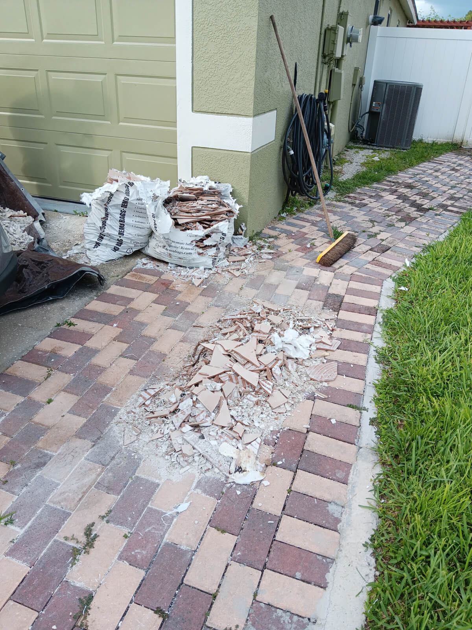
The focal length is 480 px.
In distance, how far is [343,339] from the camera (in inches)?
122

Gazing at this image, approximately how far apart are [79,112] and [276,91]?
1.93m

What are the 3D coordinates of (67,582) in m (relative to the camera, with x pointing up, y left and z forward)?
(-0.94, 0.60, 1.70)

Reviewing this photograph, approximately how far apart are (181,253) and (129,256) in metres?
0.53

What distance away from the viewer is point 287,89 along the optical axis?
4.75 m

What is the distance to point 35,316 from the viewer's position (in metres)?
3.24

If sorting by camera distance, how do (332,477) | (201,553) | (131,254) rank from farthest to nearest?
(131,254) > (332,477) > (201,553)

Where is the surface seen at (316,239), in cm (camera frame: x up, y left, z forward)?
(71, -77, 457)

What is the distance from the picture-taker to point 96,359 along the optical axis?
283 cm

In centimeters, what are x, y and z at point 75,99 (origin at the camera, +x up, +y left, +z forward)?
(210, 156, 468)

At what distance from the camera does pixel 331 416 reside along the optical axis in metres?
2.47

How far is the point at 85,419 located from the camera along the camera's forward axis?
240 centimetres

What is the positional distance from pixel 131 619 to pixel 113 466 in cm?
67

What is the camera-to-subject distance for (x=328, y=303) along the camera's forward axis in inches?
138

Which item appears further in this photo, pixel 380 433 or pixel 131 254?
pixel 131 254

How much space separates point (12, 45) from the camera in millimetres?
4668

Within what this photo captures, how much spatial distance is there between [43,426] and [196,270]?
1.89 m

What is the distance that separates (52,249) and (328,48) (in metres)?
4.34

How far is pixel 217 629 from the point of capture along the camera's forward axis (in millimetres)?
1580

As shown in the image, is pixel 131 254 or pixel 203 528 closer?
pixel 203 528

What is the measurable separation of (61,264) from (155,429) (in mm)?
1775

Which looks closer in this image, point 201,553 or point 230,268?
point 201,553

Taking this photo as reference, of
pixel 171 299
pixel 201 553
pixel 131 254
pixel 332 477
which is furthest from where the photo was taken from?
pixel 131 254
